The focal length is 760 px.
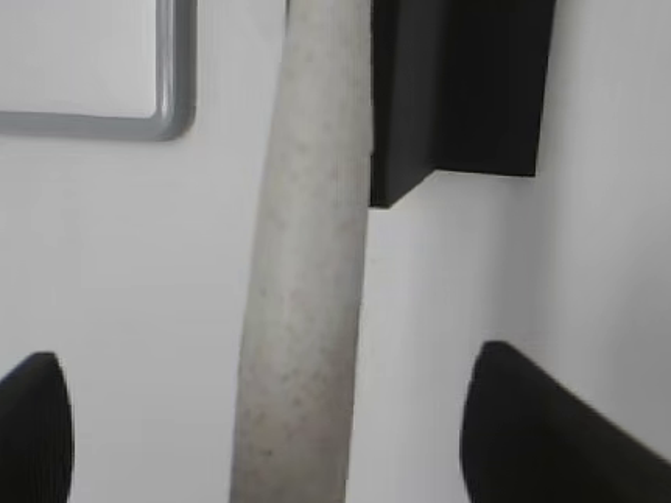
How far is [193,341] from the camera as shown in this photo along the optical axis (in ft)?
0.904

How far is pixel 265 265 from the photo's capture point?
114mm

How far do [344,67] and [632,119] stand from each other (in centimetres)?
15.0

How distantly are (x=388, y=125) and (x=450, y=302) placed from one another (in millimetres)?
134

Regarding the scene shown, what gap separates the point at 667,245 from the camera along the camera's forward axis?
237mm

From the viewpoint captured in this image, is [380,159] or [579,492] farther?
[380,159]

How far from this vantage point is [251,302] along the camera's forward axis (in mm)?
116

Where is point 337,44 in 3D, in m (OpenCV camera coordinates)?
(0.000, -0.030, 0.109)

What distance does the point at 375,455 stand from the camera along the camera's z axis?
0.885ft

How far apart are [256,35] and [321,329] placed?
16.2 cm

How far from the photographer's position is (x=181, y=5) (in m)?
0.250

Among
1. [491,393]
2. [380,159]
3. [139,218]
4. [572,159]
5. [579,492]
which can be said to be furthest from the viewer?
[139,218]

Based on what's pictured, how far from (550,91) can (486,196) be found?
1.43 inches

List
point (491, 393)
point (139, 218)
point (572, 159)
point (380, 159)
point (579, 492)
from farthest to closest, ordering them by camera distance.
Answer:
point (139, 218)
point (572, 159)
point (380, 159)
point (491, 393)
point (579, 492)

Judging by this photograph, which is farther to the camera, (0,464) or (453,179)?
(453,179)

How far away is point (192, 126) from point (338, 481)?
0.558ft

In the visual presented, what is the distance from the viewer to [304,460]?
114 mm

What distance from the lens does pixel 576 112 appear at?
9.26 inches

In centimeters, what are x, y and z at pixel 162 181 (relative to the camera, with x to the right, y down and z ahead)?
(-6.1, -2.5, 26.7)

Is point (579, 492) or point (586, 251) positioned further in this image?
point (586, 251)

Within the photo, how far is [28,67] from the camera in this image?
0.263 meters

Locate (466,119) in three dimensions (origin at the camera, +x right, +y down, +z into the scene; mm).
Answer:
(40, -40, 237)
